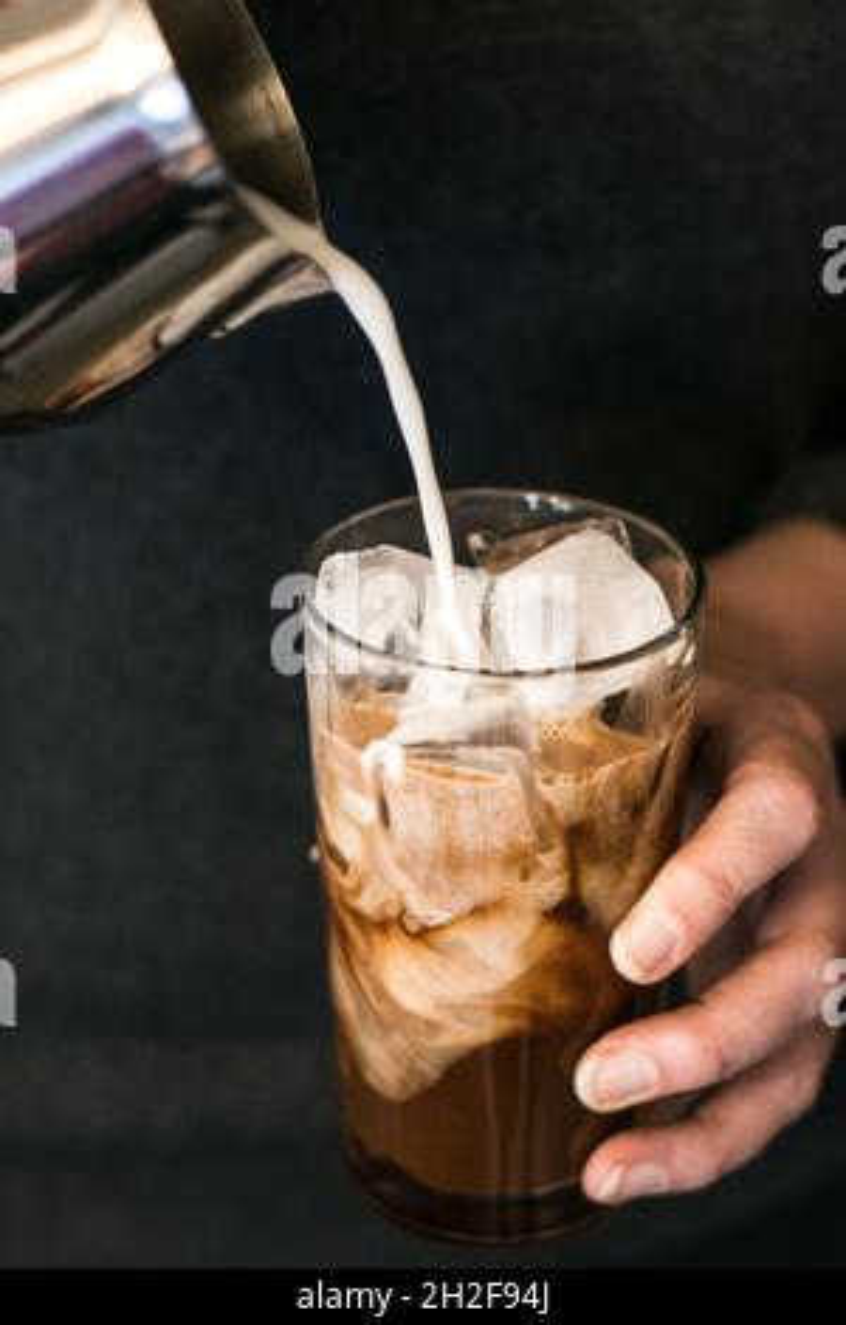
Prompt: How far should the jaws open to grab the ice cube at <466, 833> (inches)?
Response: 1.4

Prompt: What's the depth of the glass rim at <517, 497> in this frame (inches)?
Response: 23.0

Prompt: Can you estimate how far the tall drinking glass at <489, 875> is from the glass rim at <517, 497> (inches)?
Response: 3.6

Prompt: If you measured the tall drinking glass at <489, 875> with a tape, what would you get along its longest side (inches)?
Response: 5.7

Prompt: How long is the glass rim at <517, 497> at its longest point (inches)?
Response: 3.2

